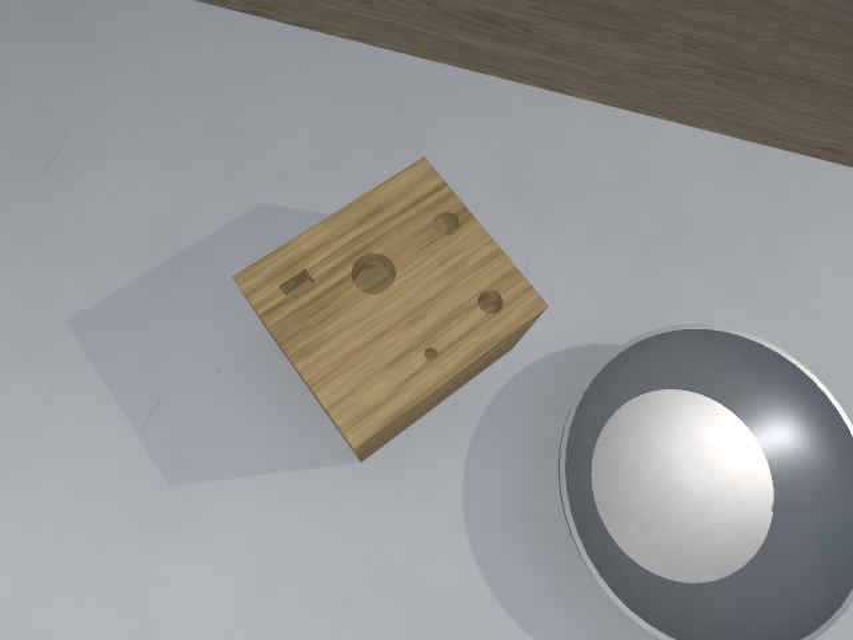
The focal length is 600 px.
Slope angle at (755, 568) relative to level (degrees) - 41°
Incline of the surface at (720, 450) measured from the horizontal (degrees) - 0°
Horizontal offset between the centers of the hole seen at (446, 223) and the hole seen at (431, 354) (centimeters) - 6.0 centimetres
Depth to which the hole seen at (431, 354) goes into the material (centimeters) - 0.7 centimetres
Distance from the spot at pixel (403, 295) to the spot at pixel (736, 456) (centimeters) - 20.2 centimetres
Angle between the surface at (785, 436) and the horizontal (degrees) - 46°
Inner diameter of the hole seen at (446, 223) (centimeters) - 1.2 centimetres
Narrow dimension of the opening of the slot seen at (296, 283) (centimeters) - 0.7 centimetres
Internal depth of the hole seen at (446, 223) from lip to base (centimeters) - 0.5 centimetres
